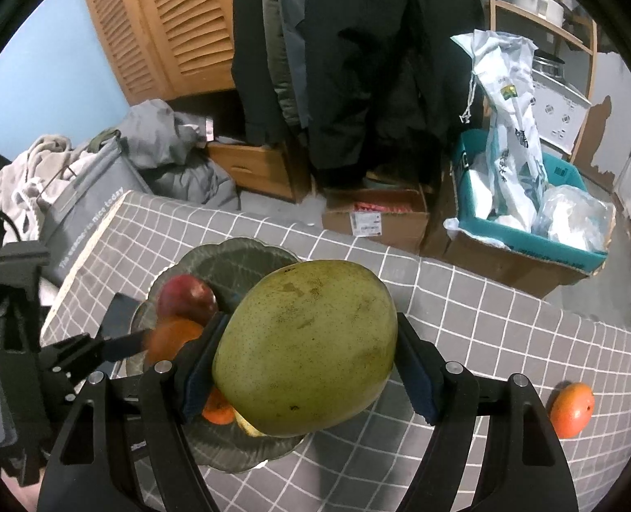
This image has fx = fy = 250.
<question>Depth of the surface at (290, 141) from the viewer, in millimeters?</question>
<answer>roughly 671 mm</answer>
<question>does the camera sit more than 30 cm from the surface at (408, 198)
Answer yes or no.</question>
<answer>yes</answer>
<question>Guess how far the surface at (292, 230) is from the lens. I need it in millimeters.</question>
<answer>roughly 310 mm</answer>
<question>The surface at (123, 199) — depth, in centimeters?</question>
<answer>roughly 40.9 cm</answer>
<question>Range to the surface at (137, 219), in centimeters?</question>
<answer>roughly 38.5 cm</answer>
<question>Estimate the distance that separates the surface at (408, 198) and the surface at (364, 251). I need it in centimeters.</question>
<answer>roughly 43.1 cm</answer>
